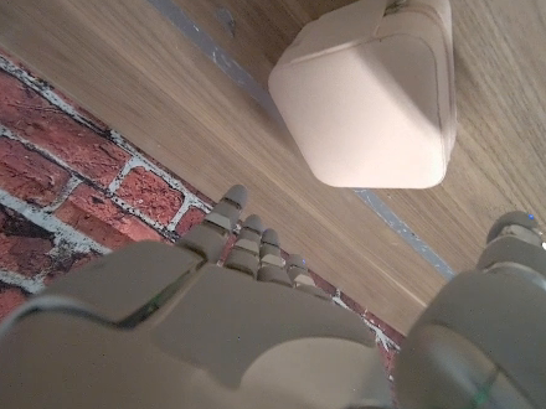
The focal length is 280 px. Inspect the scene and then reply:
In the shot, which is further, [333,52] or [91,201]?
[91,201]

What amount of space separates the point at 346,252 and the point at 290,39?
0.300 meters

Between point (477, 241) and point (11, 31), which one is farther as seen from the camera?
point (11, 31)

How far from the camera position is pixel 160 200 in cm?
45.5

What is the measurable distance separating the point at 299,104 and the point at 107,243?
365mm

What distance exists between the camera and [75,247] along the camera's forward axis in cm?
40.0

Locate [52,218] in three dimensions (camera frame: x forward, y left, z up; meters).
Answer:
(0.400, 0.285, -0.019)

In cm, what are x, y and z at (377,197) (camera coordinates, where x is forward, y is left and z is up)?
(28.2, -11.3, 0.7)

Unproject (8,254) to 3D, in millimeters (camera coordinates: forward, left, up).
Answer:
(371, 314, -57)

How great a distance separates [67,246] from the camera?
39.7 centimetres

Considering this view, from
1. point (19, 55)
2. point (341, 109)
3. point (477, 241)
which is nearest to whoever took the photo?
point (341, 109)

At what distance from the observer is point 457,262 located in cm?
30.4

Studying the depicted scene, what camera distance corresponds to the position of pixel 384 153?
6.48 inches

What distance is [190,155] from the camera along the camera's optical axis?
392 millimetres

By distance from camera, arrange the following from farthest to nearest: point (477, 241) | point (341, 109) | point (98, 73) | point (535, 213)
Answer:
1. point (98, 73)
2. point (477, 241)
3. point (535, 213)
4. point (341, 109)

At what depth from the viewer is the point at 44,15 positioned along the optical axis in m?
0.302

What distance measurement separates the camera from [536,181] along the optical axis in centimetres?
18.5

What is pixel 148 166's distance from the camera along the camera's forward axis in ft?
1.497

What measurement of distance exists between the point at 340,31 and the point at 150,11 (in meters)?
0.168

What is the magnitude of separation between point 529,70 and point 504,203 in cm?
11.2

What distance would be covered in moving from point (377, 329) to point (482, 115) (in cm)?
55.3

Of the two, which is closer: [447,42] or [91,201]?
[447,42]

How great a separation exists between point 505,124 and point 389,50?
109 mm
